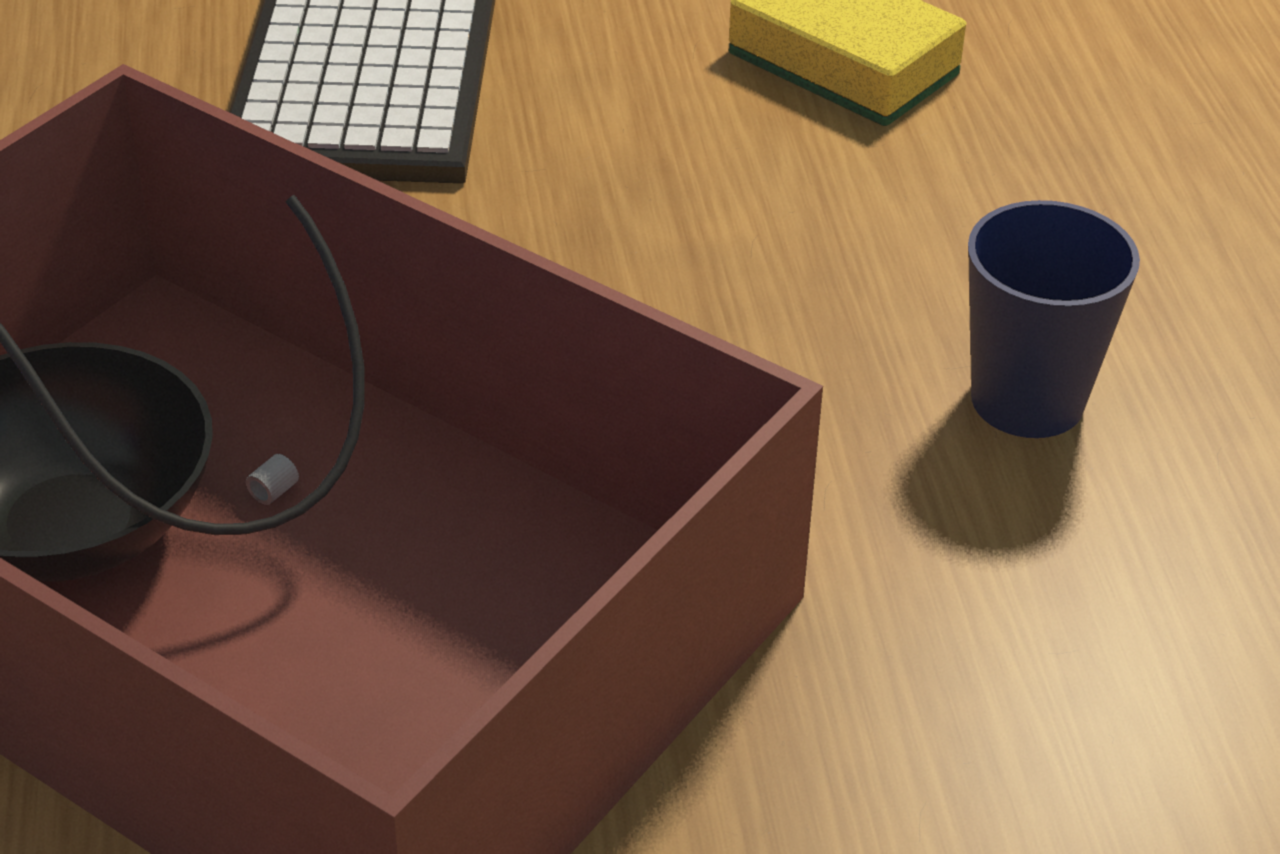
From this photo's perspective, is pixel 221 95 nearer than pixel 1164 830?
No

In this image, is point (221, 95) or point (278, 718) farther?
point (221, 95)

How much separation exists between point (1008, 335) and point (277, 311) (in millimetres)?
342

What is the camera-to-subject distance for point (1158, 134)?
1222mm

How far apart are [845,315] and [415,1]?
0.342m

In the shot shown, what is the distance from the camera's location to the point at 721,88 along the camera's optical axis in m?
1.248

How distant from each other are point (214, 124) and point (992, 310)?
357mm

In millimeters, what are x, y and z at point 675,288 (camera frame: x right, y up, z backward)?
(18, 68, -1118)

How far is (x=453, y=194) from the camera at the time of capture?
1172 millimetres

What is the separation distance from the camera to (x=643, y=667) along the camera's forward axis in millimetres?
847

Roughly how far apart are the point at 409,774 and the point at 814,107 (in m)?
0.504

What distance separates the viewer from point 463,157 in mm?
1174

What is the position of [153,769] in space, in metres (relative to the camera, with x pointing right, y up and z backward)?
(-0.175, -0.123, -0.815)

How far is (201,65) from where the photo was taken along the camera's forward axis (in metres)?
1.258

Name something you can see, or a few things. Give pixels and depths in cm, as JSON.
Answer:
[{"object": "sponge", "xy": [852, 49], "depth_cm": 121.6}, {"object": "cap", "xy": [272, 479], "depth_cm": 98.9}]

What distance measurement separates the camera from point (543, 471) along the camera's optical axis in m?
1.014

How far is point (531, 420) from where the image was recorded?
998mm

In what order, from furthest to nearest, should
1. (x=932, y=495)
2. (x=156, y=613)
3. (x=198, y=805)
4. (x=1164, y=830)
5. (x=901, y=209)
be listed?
(x=901, y=209) → (x=932, y=495) → (x=156, y=613) → (x=1164, y=830) → (x=198, y=805)
